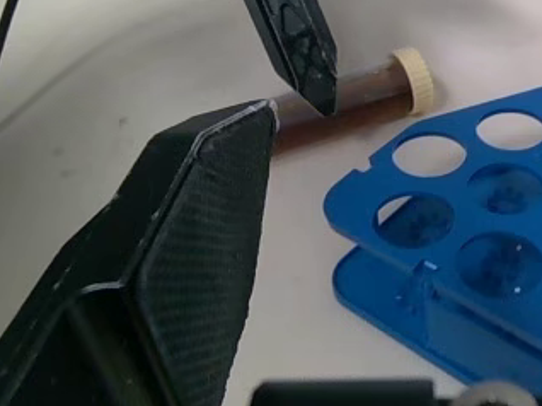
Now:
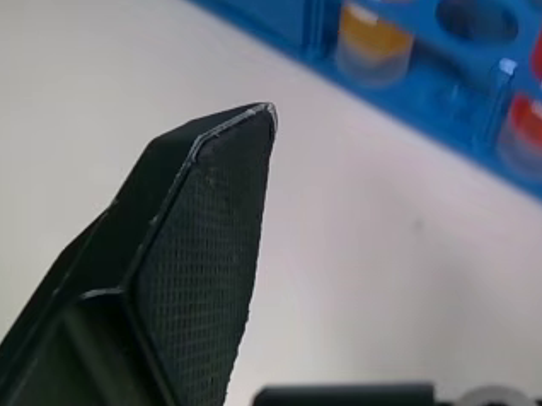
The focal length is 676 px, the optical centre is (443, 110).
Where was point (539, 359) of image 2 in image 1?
out of view
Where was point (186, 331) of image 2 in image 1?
on the gripper
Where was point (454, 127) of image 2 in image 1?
out of view
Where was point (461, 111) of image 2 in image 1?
out of view
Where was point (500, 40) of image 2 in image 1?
out of view
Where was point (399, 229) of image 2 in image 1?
out of view
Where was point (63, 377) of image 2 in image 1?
on the gripper
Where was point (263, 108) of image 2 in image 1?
on the gripper
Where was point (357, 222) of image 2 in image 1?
out of view
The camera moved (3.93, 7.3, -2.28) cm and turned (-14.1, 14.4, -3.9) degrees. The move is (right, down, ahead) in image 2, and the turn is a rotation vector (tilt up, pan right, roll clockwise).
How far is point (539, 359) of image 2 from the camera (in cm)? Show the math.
Same point in image 1: out of view, so can't triangulate
Depth ≈ 19.5 cm
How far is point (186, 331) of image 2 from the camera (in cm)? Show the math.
Same point in image 1: it moves with the camera, so can't triangulate
Depth ≈ 6.9 cm
